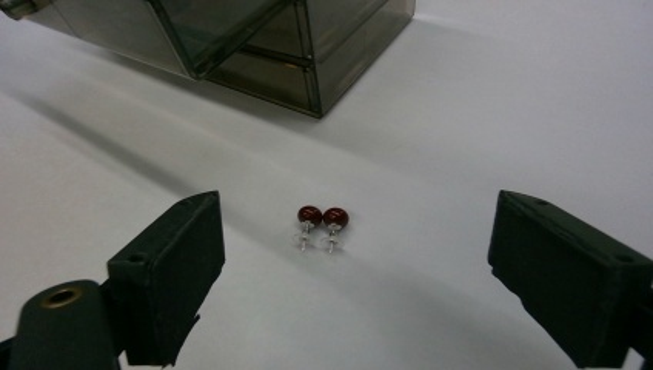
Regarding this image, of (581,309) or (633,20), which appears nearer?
(581,309)

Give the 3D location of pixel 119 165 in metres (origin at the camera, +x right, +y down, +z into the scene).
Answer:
(-0.121, -0.012, 0.196)

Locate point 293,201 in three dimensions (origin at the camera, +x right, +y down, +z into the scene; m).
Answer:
(-0.016, 0.008, 0.165)

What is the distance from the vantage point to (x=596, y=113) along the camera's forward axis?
6.98 inches

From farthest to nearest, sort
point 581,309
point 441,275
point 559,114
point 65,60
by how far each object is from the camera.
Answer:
point 65,60 > point 559,114 > point 441,275 > point 581,309

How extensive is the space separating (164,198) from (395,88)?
14.9 cm

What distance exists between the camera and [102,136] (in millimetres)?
215

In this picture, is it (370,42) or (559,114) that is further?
(370,42)

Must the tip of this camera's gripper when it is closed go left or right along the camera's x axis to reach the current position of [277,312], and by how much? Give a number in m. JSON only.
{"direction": "left", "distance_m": 0.028}

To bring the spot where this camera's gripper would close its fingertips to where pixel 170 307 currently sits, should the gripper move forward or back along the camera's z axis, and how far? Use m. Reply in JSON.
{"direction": "back", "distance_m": 0.045}

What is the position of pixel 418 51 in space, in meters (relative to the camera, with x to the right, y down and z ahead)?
(0.065, -0.093, 0.232)

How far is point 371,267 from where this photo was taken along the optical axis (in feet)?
0.456

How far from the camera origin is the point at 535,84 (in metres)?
0.197

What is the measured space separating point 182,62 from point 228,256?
0.083m

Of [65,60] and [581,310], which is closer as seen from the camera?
[581,310]

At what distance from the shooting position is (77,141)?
8.48 inches

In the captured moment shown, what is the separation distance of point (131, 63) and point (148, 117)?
82 millimetres

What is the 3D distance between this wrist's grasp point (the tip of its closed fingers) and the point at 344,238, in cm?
4.0

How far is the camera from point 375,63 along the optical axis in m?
0.228

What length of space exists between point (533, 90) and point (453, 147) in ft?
0.226

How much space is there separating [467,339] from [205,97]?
0.207m

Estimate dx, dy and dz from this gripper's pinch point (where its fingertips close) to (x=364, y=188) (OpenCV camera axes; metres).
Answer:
(0.010, -0.007, 0.052)

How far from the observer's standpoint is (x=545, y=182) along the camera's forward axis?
0.154m

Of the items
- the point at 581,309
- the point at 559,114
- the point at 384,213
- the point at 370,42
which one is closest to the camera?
the point at 581,309

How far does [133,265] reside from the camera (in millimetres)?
60

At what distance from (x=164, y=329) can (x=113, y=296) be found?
1.1 cm

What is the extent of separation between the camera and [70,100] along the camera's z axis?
246 millimetres
